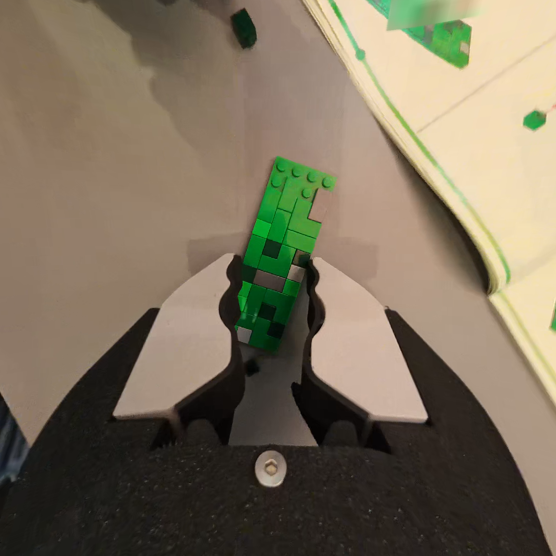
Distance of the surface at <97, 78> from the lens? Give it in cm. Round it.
13
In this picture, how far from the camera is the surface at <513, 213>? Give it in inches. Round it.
5
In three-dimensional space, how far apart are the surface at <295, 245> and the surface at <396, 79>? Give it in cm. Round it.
9
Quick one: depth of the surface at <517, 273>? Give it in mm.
135
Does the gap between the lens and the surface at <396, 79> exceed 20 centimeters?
no
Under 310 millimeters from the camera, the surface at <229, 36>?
yes
